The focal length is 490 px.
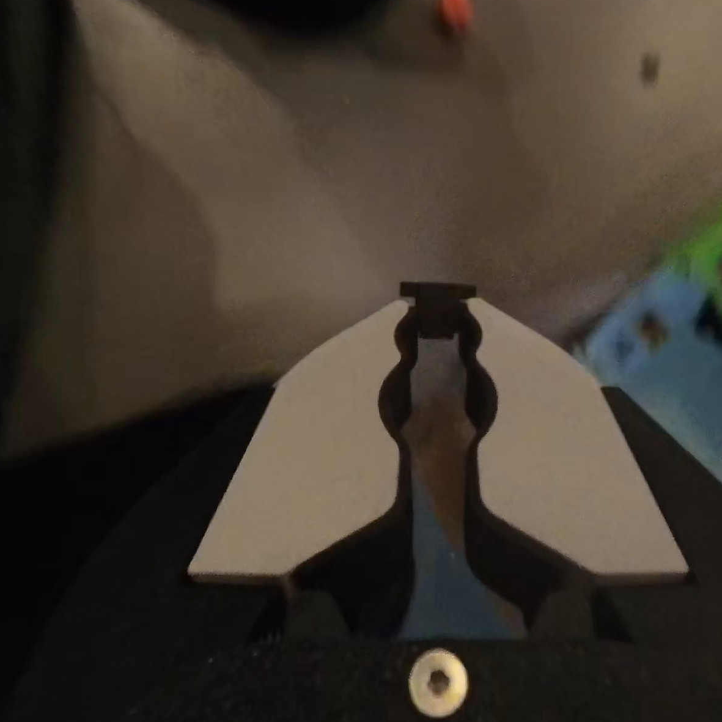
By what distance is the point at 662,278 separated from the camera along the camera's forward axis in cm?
23.1

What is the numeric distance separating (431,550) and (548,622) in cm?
16.9

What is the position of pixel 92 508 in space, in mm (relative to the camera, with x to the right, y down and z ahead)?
(-94, 53, 202)

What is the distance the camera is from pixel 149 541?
74 millimetres

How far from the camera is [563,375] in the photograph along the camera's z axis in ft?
0.306

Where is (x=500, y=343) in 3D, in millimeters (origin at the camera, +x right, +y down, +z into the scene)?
(32, -4, 104)

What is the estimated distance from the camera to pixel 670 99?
253 millimetres

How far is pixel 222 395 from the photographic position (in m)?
0.214

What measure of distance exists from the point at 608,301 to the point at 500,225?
0.068 metres

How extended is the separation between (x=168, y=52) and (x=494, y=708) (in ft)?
0.967

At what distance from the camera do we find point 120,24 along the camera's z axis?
254 millimetres

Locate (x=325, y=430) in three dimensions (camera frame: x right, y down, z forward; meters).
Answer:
(-0.005, 0.012, 0.088)

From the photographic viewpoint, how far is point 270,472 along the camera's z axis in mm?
82

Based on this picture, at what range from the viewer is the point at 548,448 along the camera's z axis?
3.09 inches

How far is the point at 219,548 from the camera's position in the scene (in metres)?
0.072
